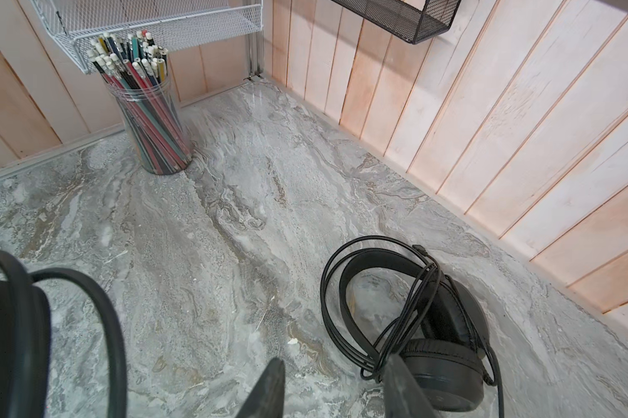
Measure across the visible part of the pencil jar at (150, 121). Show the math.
True span ≈ 14.2 cm
Edge pixels: (140, 88), (167, 174)
Apparent span = sqrt((167 - 140)^2 + (174 - 88)^2) = 90 px
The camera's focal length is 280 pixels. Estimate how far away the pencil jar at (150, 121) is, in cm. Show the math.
Distance = focal length * true span / apparent span = 280 * 14.2 / 90 = 44.2 cm
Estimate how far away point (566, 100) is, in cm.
39.6
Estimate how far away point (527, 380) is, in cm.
38.7
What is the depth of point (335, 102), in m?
0.663
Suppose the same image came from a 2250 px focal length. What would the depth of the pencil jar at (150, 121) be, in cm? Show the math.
Distance = focal length * true span / apparent span = 2250 * 14.2 / 90 = 355.0 cm
